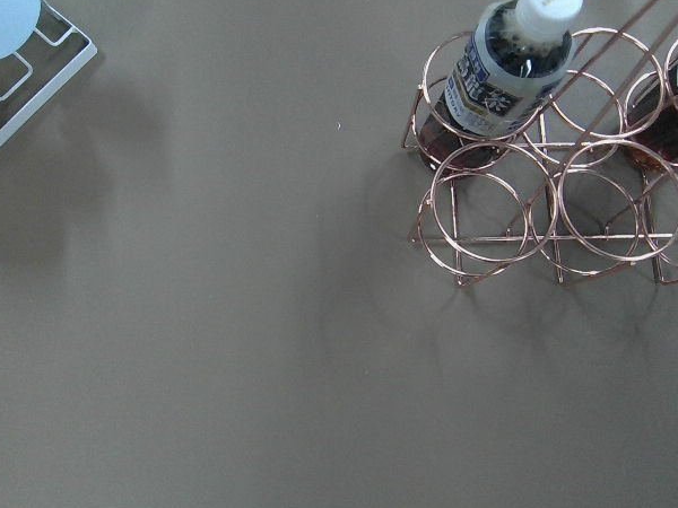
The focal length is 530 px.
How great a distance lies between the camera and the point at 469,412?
0.44m

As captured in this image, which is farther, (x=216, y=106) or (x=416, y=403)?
(x=216, y=106)

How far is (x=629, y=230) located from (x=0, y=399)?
1.852 feet

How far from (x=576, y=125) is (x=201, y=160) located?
1.143 feet

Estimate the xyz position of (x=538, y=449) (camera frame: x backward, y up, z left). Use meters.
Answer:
(-0.430, -0.161, -0.164)

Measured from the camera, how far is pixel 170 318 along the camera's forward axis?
0.45 m

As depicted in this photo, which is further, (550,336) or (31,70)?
(31,70)

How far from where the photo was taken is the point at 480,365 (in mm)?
445

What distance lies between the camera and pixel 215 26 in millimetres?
515

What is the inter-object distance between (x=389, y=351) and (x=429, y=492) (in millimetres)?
117

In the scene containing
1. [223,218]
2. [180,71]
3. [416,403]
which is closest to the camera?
[416,403]

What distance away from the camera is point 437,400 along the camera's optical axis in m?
0.44

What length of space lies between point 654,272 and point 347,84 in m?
0.33

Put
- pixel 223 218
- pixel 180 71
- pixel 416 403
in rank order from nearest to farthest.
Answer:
pixel 416 403 < pixel 223 218 < pixel 180 71

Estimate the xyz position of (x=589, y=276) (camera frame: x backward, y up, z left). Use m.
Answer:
(-0.456, -0.019, -0.216)

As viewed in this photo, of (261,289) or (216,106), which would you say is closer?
(261,289)

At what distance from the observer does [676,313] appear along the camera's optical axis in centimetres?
45.5

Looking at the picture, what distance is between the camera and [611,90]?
49.8cm

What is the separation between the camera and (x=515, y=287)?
460 millimetres

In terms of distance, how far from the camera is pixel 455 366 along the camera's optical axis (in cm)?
44.5

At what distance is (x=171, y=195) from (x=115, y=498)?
258 millimetres

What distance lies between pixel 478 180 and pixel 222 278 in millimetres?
248

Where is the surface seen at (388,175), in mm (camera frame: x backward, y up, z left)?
(-482, 72, -45)
